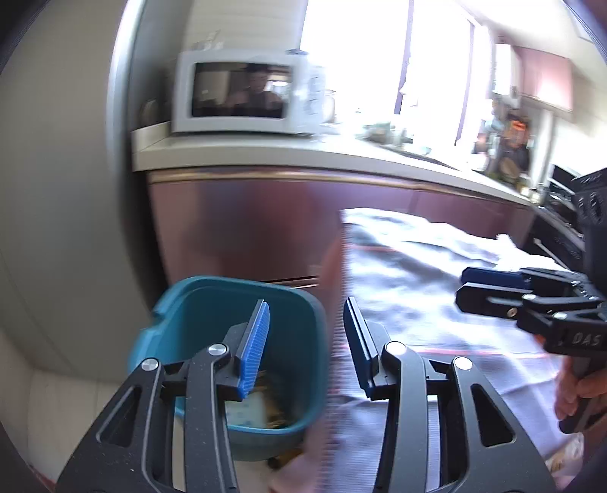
1. What's the range from the camera to pixel column 184, row 108? Use a full sentence.
The distance between the lens and pixel column 184, row 108 is 49.1 centimetres.
2. What's the camera depth reading for pixel column 485, row 153? Use a full sentence.
Pixel column 485, row 153 has a depth from the camera of 135.1 centimetres.
3. Is the distance from the camera to pixel column 174, row 280 greater than the distance to pixel column 370, row 411? Write 1 for yes and 0 for no.
1
4. Tell me the distance from the viewpoint to pixel column 299, row 97. Use a full sentence.
Pixel column 299, row 97 lies at roughly 56.2 centimetres from the camera.
5. Given pixel column 448, row 372 and pixel column 165, row 332, return the one farther from the camera. Use a full sentence.
Of pixel column 448, row 372 and pixel column 165, row 332, the one farther from the camera is pixel column 165, row 332.
